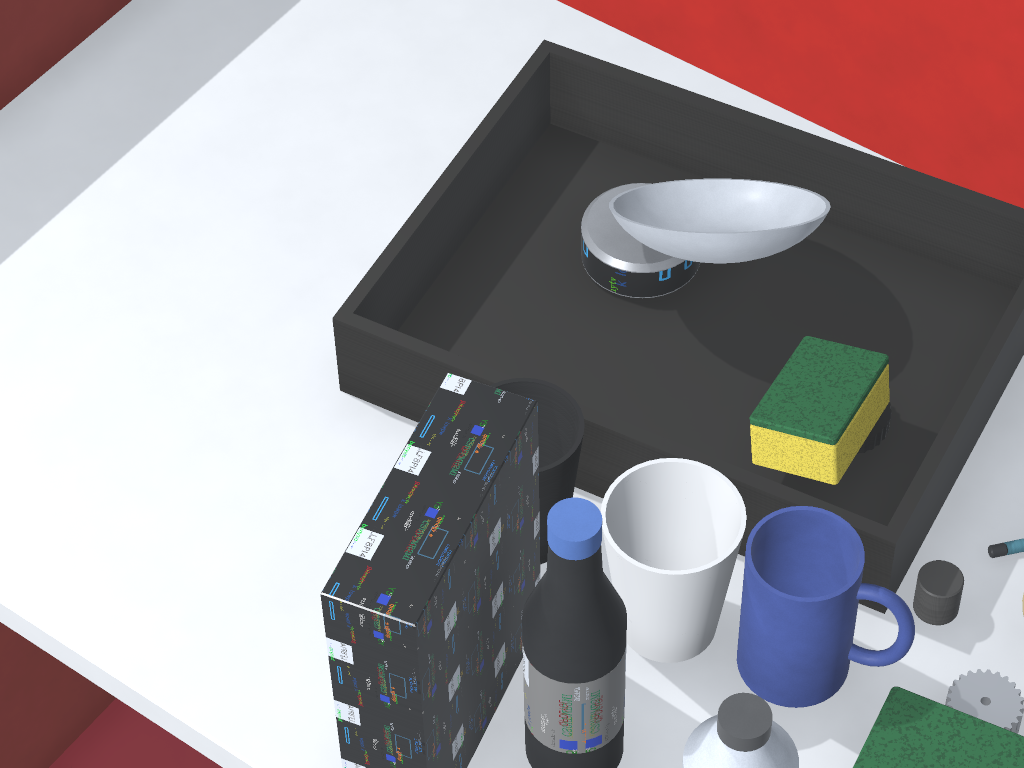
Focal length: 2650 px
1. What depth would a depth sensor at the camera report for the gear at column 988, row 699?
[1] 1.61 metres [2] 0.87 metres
[1] 1.61 metres
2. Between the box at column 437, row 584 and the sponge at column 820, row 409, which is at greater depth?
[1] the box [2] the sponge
[2] the sponge
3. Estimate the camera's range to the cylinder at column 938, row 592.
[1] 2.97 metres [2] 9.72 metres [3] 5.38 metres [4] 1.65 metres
[4] 1.65 metres
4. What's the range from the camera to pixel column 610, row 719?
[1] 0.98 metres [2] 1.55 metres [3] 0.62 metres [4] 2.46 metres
[2] 1.55 metres
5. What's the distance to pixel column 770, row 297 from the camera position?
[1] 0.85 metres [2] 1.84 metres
[2] 1.84 metres
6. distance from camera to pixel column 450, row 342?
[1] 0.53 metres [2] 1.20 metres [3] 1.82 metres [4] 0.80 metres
[3] 1.82 metres
